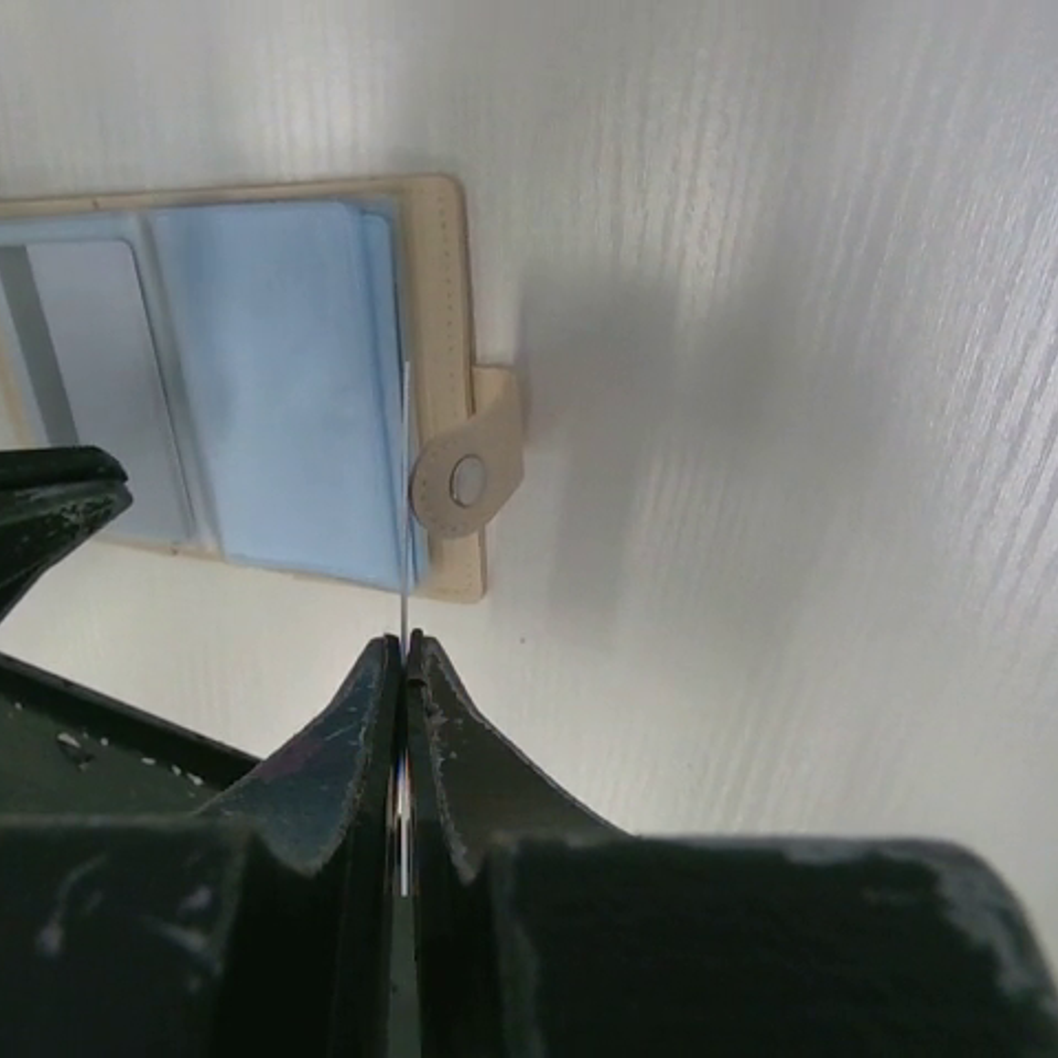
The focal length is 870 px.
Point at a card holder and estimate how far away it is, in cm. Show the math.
Pixel: (258, 314)
Endpoints: (229, 190), (252, 564)
Apparent size = sqrt((252 - 229)^2 + (564 - 190)^2) = 375 px
Physical size ≈ 10.1 cm
Depth = focal length * physical size / apparent size = 870 * 10.1 / 375 = 23.4 cm
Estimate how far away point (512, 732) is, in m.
0.239
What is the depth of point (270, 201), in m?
0.200
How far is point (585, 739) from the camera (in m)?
0.228
